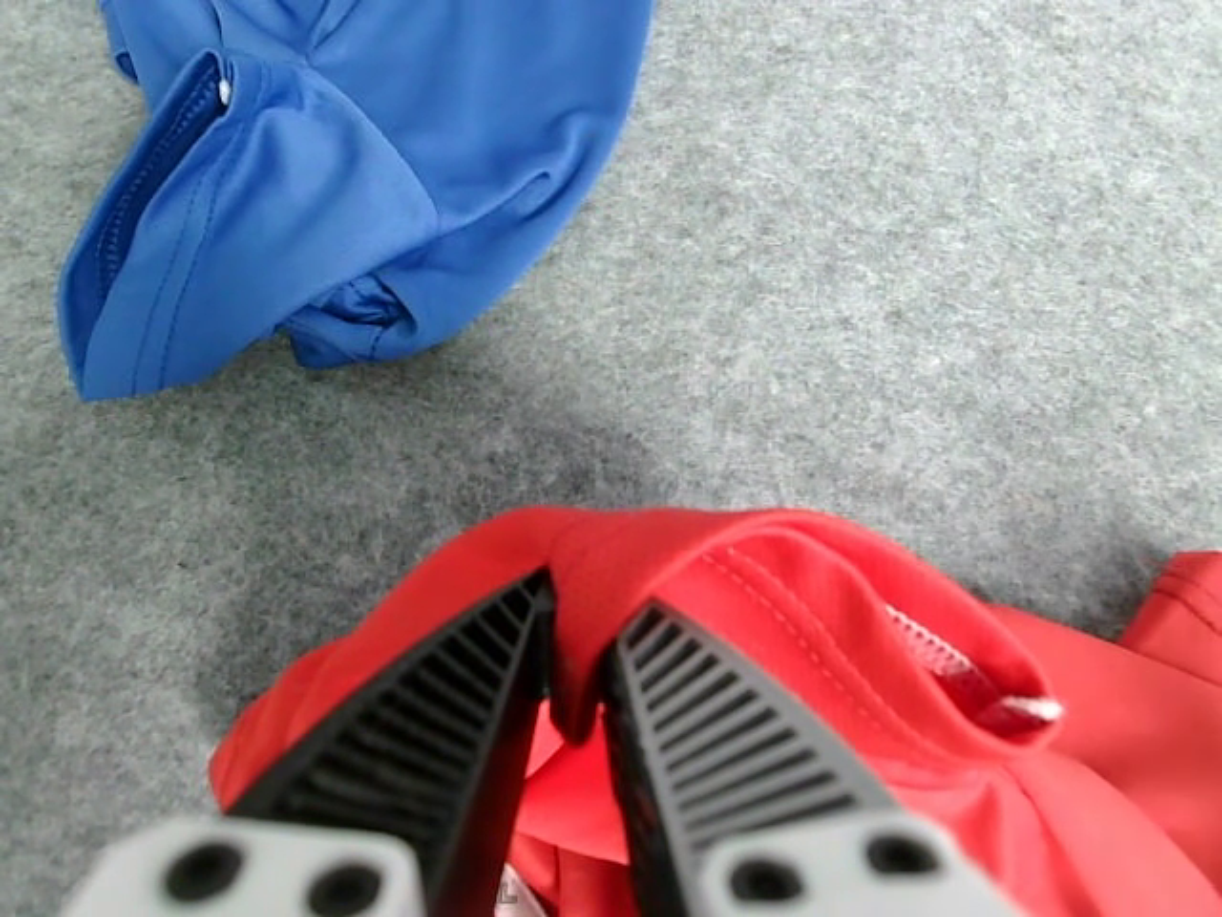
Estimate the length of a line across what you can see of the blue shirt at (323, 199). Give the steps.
True span ≈ 12.7 cm
Endpoints: (102, 199), (581, 199)
Apparent span = 581 - 102 = 479 px
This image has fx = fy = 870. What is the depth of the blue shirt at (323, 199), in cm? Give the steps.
Depth = focal length · true span / apparent span = 870 · 12.7 / 479 = 23.1 cm
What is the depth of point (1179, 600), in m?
0.249
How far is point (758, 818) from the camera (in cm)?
8.1
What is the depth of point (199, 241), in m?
0.222
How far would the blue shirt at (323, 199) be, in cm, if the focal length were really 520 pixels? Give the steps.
Depth = focal length · true span / apparent span = 520 · 12.7 / 479 = 13.8 cm
